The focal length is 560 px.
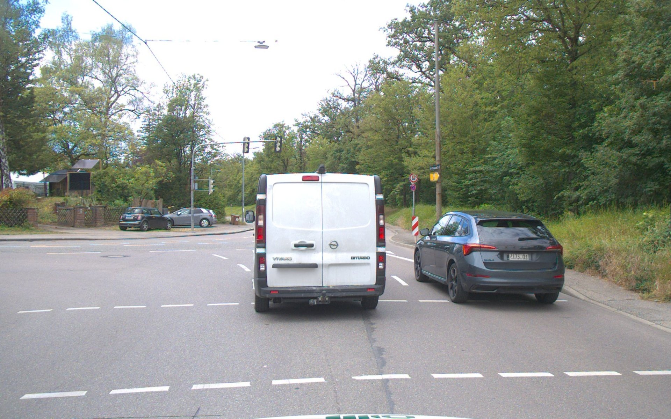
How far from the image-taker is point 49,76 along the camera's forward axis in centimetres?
4926

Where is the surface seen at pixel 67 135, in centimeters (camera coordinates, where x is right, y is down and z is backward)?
(-2187, -540, -4514)

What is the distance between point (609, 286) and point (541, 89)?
13620 millimetres

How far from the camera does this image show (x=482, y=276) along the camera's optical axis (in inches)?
332

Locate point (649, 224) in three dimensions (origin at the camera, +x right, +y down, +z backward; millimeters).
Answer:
(6648, 381, -12174)

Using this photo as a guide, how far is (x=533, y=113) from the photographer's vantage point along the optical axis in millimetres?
22152

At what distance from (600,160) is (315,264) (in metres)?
14.0

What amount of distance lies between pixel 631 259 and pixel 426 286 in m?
3.76

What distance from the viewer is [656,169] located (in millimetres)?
16999

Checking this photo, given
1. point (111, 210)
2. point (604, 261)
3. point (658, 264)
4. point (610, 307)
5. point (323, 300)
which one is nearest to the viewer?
point (323, 300)

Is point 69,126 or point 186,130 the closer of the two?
point 69,126

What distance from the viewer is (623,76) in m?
14.4

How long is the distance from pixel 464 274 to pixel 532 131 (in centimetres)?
1485

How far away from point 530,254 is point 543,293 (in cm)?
58

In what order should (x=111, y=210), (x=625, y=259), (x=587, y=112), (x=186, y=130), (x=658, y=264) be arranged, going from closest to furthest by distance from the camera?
(x=658, y=264) < (x=625, y=259) < (x=587, y=112) < (x=111, y=210) < (x=186, y=130)

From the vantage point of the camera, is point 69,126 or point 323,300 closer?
point 323,300

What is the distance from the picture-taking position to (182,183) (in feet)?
182

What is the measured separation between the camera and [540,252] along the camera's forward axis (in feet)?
27.6

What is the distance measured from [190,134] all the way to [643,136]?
45.7 metres

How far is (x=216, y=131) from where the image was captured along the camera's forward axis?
56.6m

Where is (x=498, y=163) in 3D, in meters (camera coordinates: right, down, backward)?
(8.43, -2.15, -30.13)

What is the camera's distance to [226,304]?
8.82 m

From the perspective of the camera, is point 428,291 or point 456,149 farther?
point 456,149
